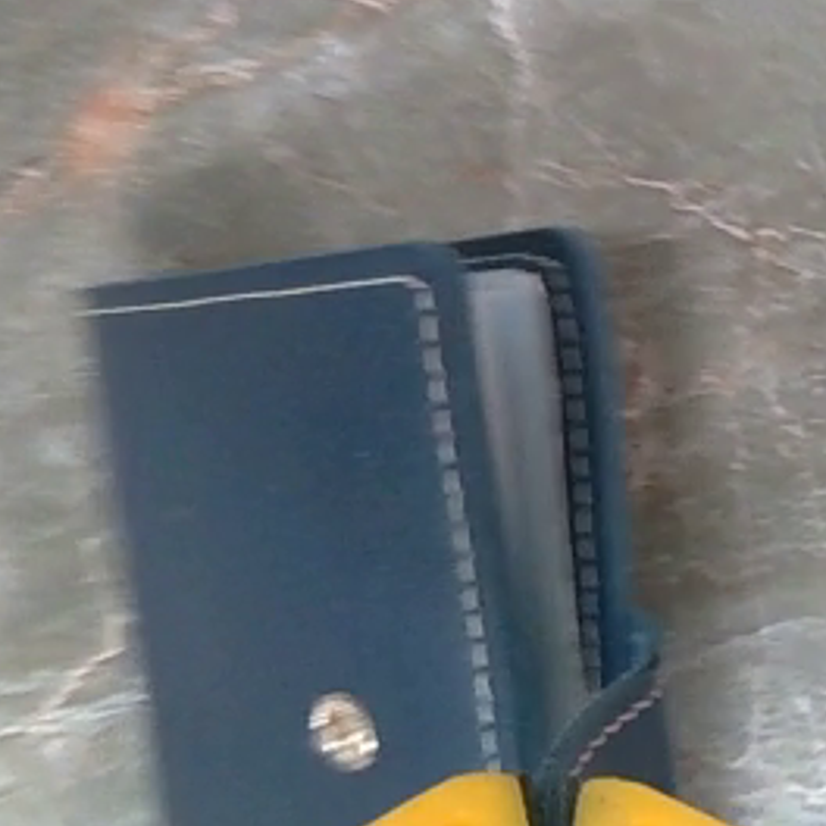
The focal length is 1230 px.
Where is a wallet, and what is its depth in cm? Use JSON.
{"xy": [367, 442], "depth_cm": 13.1}
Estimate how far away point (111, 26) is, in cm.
16.9
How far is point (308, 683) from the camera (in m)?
0.140
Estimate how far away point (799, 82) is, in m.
0.143
